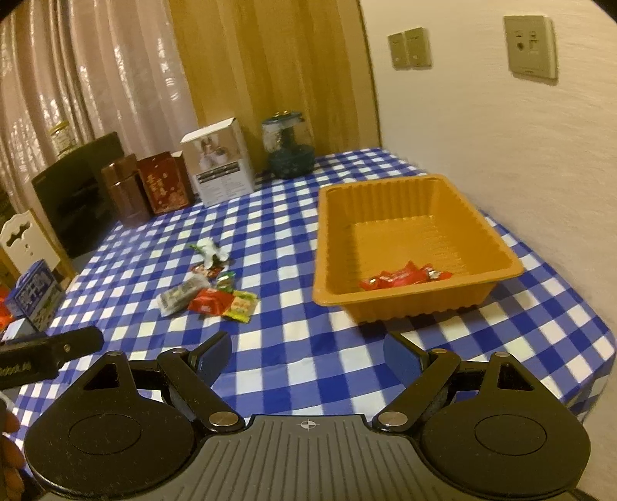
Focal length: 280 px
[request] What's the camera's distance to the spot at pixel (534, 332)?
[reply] 23.2 centimetres
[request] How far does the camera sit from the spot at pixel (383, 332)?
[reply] 28.9 centimetres
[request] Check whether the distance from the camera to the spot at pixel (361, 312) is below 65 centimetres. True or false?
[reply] true
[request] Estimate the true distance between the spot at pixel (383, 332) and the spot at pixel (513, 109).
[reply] 35.4 centimetres
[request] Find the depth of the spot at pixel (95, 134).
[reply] 123.2 centimetres
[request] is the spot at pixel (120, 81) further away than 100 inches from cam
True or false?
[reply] false
